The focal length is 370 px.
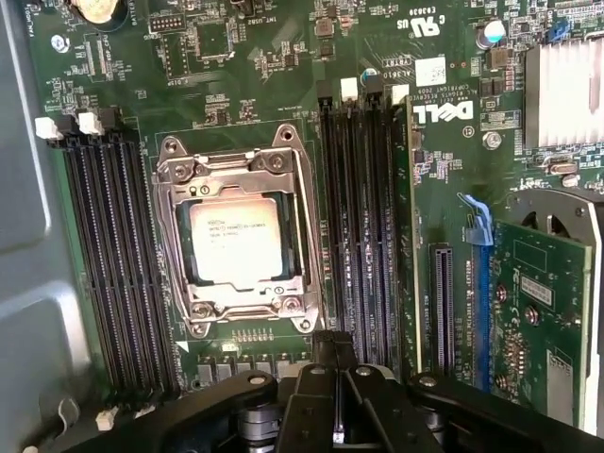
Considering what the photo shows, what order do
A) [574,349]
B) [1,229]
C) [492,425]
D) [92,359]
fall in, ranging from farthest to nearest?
[92,359], [1,229], [574,349], [492,425]

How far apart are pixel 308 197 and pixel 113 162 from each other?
94 mm

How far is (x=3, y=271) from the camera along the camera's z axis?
15.6 cm

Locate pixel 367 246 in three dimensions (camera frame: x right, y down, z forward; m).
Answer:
(0.031, 0.008, 0.178)

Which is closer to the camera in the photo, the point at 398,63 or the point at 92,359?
the point at 398,63

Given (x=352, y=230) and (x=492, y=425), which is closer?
(x=492, y=425)

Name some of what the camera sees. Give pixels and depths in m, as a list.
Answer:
- heat sink (564, 90): 0.152 m
- expansion card (534, 312): 0.132 m
- cpu cover (234, 171): 0.172 m

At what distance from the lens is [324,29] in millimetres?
164

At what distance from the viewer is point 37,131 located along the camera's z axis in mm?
162

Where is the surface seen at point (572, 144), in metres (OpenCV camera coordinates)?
(0.121, -0.039, 0.165)

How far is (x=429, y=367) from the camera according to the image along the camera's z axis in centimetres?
18.6

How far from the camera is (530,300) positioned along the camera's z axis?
13.5 cm

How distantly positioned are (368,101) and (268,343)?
12.6cm

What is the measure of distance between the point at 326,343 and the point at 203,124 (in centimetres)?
11.3

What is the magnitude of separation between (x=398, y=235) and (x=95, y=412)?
181 millimetres

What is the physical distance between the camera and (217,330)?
19.3 cm

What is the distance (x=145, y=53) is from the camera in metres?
0.171

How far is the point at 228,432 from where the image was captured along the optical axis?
0.332 ft
